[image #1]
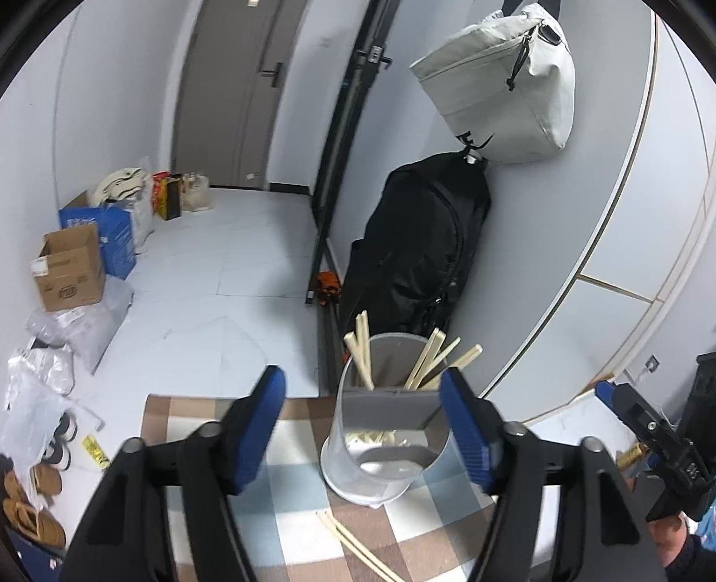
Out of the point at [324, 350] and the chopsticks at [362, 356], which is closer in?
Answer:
The chopsticks at [362, 356].
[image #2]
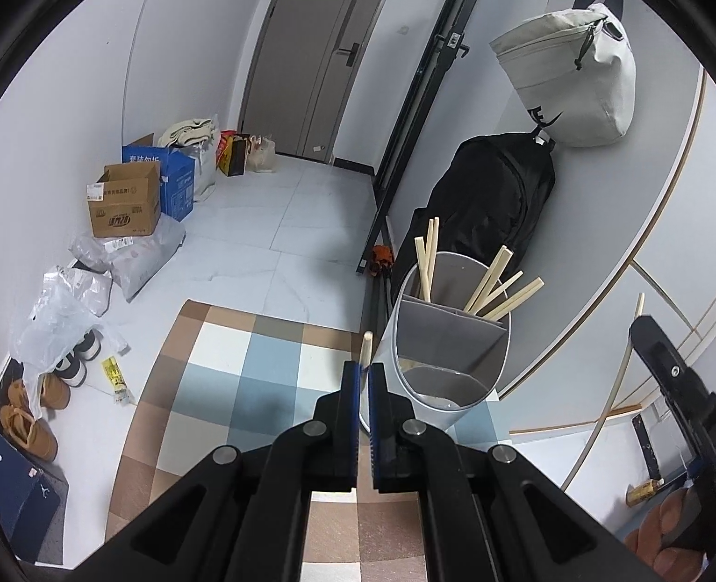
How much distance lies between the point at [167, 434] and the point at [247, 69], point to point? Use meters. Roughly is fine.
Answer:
2.46 m.
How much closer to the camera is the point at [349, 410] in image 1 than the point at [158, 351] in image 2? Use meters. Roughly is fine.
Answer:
0.42 m.
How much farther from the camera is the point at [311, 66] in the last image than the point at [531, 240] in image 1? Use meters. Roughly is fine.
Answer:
1.34 m.
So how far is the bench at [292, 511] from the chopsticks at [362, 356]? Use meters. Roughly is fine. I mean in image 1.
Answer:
0.20 m.
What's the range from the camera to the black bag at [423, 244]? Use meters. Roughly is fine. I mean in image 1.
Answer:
0.43 m.
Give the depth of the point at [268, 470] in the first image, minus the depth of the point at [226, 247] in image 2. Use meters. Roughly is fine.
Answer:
-0.81 m.
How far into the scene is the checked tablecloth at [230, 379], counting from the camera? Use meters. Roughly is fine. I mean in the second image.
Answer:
0.27 m.
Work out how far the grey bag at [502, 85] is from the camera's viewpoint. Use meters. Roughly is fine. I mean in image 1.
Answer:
0.25 m.
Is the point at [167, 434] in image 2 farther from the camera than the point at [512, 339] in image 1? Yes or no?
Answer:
No.
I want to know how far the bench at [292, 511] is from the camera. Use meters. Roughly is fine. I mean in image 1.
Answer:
0.24 m.
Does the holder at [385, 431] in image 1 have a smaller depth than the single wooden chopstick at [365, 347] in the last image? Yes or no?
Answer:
No.
